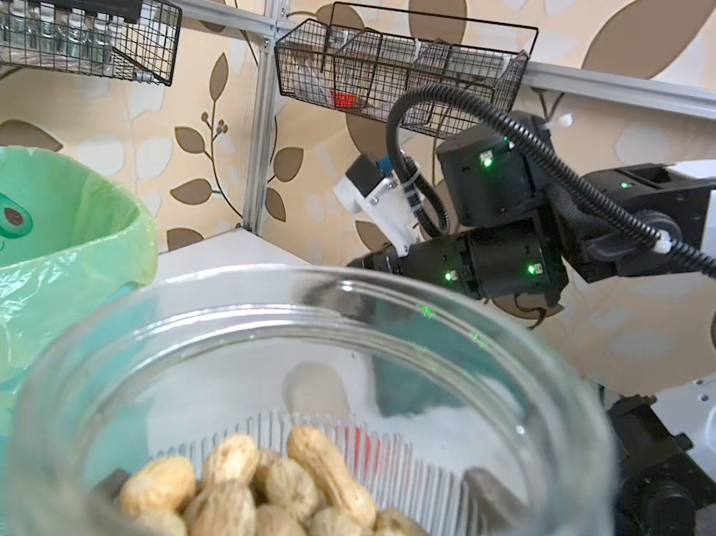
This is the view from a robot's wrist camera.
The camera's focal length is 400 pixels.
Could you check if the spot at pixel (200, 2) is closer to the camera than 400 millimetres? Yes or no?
No.
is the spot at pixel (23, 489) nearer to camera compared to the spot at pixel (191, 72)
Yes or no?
Yes.
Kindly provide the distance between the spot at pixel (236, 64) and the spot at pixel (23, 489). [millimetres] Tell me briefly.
About 851 millimetres.
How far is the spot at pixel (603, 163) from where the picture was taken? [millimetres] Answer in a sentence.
Its depth is about 633 millimetres.
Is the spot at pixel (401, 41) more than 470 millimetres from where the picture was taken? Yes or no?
Yes.
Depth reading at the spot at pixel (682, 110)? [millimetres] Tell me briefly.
Close to 557 millimetres.
